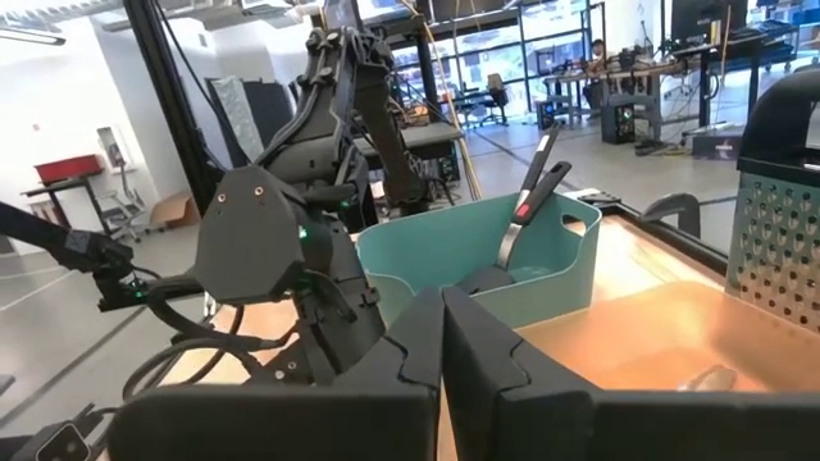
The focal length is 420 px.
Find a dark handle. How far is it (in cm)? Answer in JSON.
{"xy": [536, 199], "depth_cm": 55.9}
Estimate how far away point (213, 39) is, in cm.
500.7
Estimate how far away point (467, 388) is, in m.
0.077
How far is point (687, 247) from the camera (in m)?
0.571
